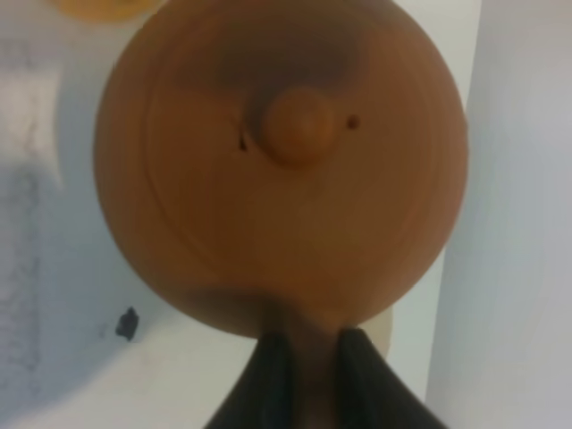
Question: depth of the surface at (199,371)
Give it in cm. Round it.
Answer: Somewhere near 24 centimeters.

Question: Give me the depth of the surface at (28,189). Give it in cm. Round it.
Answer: The camera is 16 centimeters from the surface at (28,189).

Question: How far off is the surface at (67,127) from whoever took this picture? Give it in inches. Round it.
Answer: 7 inches from the camera.

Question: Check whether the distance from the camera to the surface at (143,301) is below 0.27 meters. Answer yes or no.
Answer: yes

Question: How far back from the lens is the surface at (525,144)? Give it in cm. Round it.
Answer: I'd estimate 49 centimeters.

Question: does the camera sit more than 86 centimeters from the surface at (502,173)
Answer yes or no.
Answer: no

